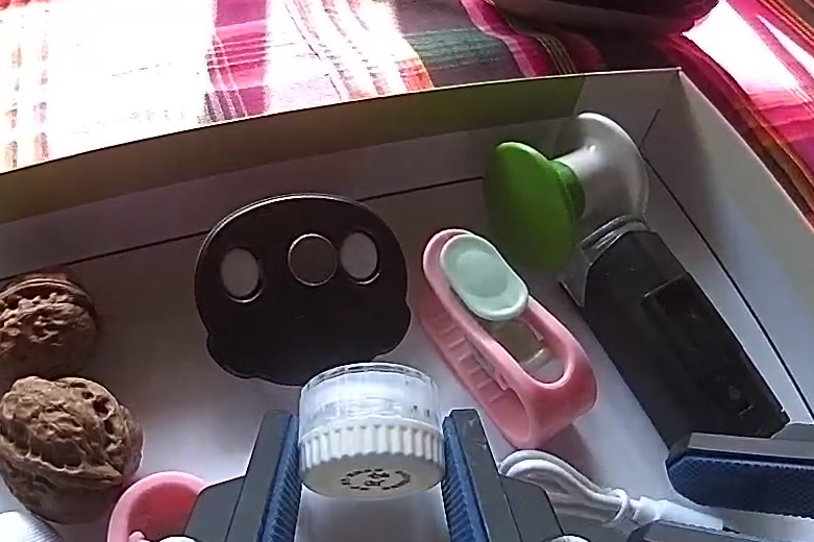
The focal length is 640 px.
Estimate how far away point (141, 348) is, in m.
0.140
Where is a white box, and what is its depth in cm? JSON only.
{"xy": [733, 228], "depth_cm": 16.4}
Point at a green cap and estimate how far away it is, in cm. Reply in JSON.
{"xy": [534, 207], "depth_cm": 15.0}
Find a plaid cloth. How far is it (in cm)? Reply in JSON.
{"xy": [161, 49], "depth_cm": 21.3}
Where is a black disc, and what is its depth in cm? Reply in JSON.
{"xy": [301, 284], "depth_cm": 13.1}
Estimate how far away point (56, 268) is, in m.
0.147
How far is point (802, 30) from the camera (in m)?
0.299
